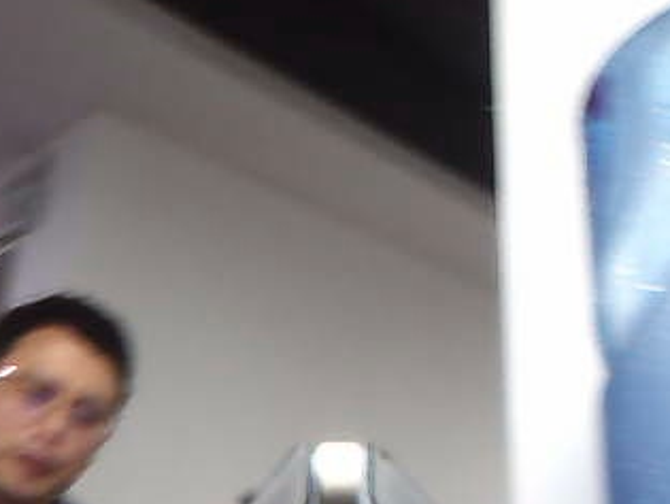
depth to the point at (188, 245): 2.66 m
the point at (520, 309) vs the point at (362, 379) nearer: the point at (520, 309)
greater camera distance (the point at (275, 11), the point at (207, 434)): the point at (275, 11)
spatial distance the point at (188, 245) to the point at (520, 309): 2.04 m
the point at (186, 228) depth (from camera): 2.67 m
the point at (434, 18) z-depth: 3.05 m
